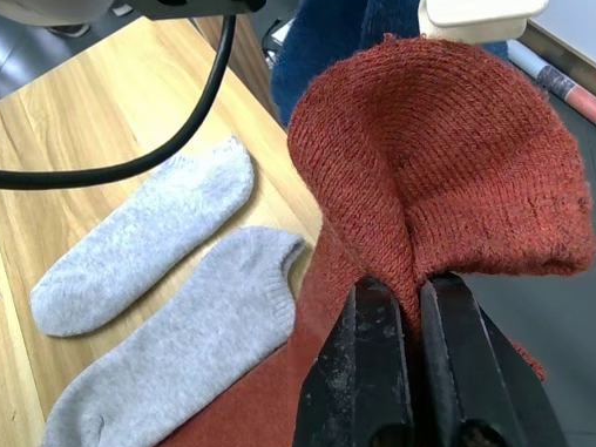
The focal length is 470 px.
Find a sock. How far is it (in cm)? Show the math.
Position in the image: (178, 208)
Edge pixels: (42, 331), (243, 147)
Apparent size = √((243 - 42)² + (331 - 147)²) = 273 px
Actual size ≈ 18.3 cm
Depth = focal length × actual size / apparent size = 470 × 18.3 / 273 = 31.5 cm
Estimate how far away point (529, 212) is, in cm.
9.1
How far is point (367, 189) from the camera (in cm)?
9.3
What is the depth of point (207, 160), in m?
0.350
